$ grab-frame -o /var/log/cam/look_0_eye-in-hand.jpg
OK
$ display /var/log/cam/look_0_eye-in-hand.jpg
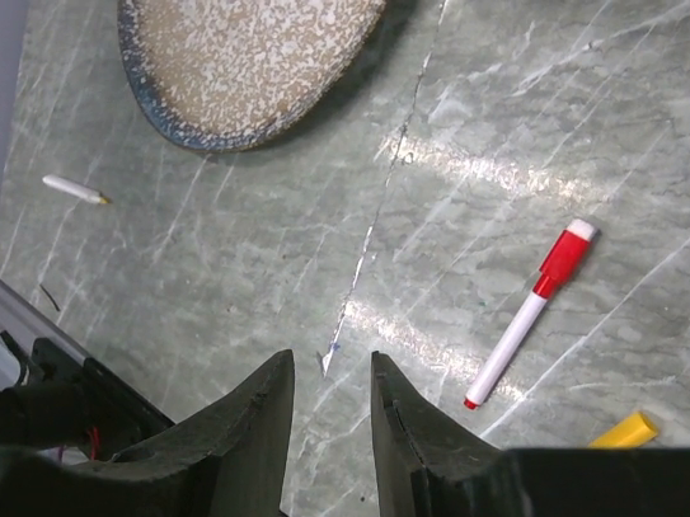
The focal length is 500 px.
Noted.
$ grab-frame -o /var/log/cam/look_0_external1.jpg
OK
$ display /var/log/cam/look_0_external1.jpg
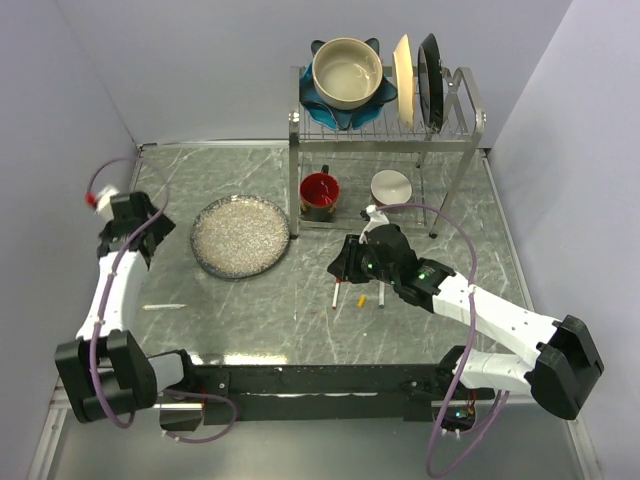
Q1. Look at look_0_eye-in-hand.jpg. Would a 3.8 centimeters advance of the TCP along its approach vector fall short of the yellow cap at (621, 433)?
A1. Nope.

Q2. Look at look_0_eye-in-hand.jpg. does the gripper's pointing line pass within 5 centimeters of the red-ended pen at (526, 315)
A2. Nope.

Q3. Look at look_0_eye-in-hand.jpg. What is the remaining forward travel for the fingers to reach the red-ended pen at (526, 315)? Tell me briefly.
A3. The red-ended pen at (526, 315): 7.5 centimeters.

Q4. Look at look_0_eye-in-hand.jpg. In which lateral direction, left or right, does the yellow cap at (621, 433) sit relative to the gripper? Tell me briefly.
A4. Right, that's it.

